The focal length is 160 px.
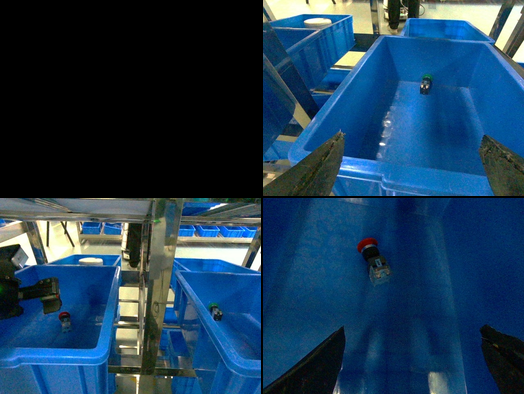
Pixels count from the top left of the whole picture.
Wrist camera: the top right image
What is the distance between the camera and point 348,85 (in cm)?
30.6

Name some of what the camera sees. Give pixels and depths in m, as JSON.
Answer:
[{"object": "green button", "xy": [426, 83], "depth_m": 0.571}]

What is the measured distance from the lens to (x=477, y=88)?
0.528 m

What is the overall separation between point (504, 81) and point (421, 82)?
303 millimetres

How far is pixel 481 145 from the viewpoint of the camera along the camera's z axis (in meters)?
0.100

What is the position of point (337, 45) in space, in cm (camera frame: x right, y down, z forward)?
(-28.1, -26.7, 77.9)

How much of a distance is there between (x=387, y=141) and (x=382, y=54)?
0.280m

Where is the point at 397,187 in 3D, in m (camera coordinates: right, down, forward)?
(0.001, 0.085, 0.162)

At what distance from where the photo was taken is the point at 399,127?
463mm

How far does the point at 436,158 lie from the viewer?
1.275 feet

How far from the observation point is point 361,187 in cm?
19.0

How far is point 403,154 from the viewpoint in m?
0.397

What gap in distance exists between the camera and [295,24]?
915mm

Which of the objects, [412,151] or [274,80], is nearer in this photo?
[274,80]

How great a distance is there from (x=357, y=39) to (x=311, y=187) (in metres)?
1.031

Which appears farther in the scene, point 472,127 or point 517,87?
point 472,127

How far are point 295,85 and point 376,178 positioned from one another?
0.799ft

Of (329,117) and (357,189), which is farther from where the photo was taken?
(329,117)
